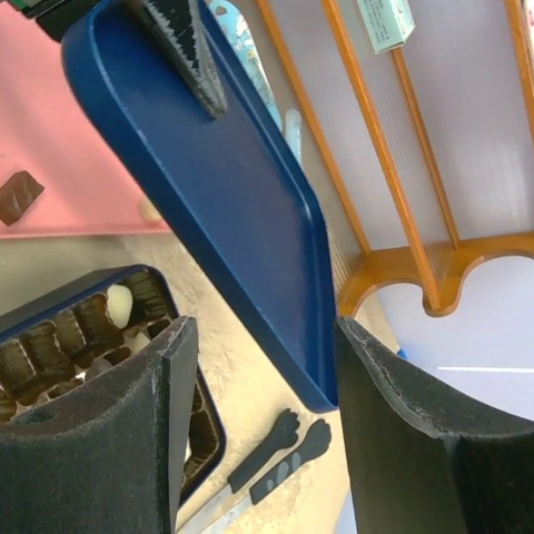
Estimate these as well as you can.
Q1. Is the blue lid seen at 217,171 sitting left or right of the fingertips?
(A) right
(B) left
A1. B

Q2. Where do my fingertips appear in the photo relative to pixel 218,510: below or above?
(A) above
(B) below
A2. A

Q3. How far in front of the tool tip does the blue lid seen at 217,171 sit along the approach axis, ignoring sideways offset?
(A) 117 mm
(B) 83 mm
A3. B

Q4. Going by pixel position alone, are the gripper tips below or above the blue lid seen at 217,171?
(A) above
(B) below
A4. B

